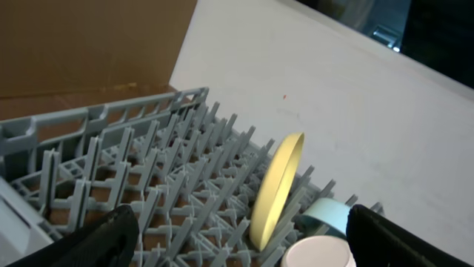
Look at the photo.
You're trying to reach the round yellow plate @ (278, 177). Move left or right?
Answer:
Right, I think.
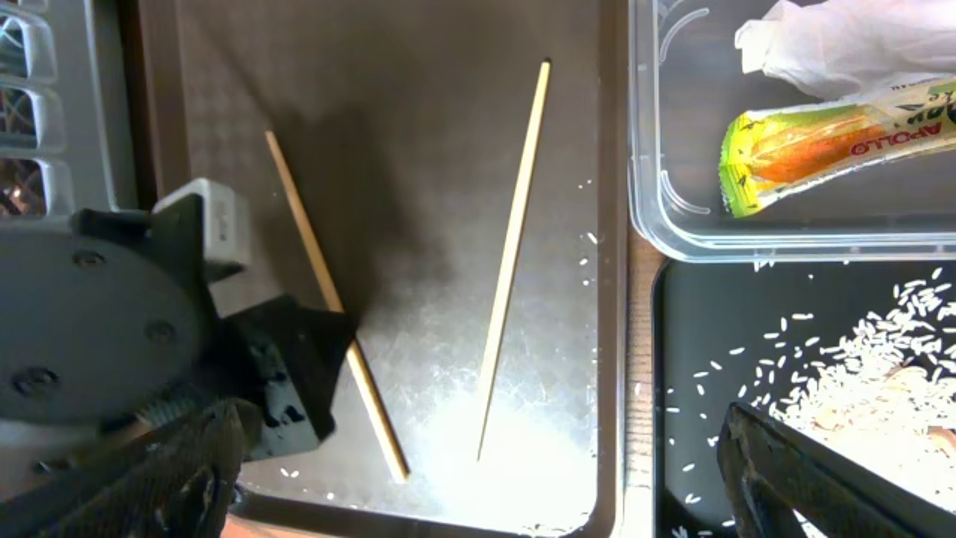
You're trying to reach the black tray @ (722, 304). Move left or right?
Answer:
Right, I think.
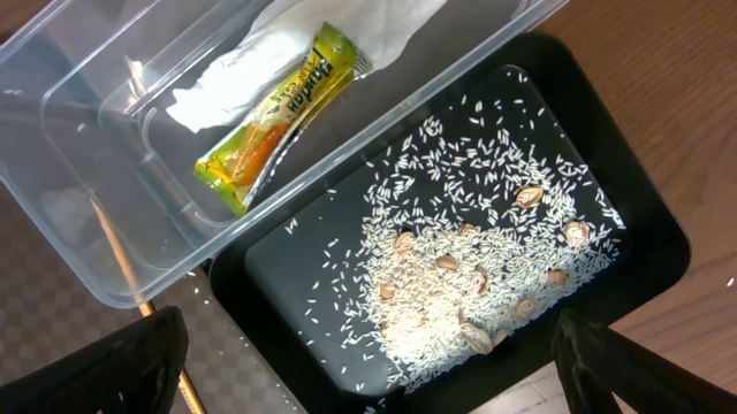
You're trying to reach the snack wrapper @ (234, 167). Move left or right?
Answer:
Left, I think.
